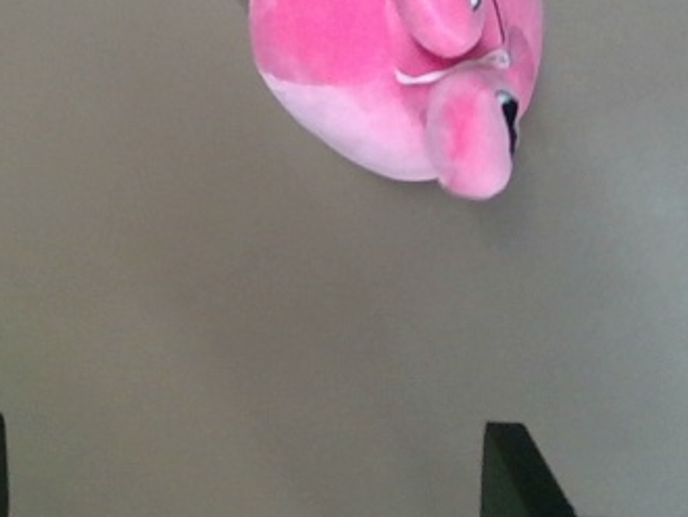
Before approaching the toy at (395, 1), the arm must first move 2 inches right and 4 inches up.
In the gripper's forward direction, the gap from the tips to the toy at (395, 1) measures 6 inches.
